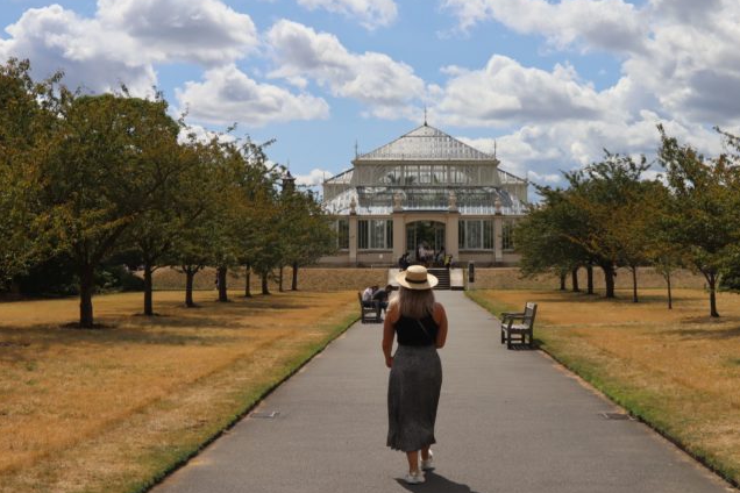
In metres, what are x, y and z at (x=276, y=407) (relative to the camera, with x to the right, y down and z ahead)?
(-1.13, 1.95, 12.52)

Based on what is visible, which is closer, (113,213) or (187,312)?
(113,213)

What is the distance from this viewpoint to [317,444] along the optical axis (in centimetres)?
993

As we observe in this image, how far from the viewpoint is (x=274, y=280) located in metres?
66.4

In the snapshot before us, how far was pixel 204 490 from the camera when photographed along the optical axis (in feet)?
26.3

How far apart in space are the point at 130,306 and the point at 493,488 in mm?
32919

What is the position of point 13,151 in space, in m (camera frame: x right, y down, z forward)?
(-8.00, -2.14, 23.43)

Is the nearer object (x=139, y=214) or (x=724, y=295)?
(x=139, y=214)

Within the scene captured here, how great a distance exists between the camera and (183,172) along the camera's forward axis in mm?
27890

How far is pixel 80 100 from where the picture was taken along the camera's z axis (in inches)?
1134

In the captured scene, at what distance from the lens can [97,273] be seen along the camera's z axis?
173 feet

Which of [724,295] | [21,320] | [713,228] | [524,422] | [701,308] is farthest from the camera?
[724,295]

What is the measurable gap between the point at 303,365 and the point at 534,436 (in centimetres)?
783

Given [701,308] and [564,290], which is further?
[564,290]

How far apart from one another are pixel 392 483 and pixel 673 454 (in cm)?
287

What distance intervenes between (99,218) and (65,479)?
61.7 feet

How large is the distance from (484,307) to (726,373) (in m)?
24.1

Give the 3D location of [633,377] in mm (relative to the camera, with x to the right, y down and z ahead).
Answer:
(3935, 1956, 15141)

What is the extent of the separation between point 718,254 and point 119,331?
14.6 metres

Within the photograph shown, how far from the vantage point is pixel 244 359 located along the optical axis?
18351mm

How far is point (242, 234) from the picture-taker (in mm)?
40583

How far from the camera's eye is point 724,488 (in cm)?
789

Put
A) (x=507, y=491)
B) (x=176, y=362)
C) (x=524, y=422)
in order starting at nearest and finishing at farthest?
(x=507, y=491) → (x=524, y=422) → (x=176, y=362)
